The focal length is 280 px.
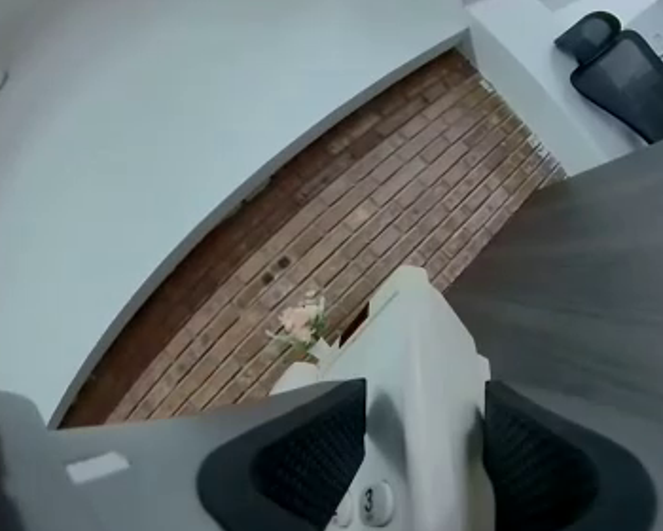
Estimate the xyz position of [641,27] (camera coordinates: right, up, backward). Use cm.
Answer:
(155.3, 133.6, -62.8)

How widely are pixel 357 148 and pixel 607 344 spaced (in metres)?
0.89

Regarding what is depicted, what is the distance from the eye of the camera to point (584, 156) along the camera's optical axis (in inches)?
29.31

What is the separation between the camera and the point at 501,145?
2.942 feet

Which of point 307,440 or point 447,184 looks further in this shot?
point 447,184

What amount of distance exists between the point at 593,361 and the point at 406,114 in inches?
37.72

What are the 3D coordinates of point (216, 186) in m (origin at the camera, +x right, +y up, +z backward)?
(-0.328, 0.213, -0.809)

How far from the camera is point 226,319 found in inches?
37.08

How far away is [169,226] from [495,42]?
1.23 m

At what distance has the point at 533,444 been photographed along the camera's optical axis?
0.06m

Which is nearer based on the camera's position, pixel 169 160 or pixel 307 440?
pixel 307 440

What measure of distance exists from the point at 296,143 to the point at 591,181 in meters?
0.86

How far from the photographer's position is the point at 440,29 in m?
0.79

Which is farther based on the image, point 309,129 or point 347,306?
point 347,306

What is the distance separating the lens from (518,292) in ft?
1.67

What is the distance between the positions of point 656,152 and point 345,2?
1.09m

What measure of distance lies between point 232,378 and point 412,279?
3.169 ft

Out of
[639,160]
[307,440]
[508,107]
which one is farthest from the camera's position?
[508,107]

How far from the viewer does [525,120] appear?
88.0cm

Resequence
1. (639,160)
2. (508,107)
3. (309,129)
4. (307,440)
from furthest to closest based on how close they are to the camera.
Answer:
(508,107), (309,129), (639,160), (307,440)

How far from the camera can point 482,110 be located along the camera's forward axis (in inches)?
35.63

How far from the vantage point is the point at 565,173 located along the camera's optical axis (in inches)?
34.36

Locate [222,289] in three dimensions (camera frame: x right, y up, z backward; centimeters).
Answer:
(-34.9, -7.6, -94.5)
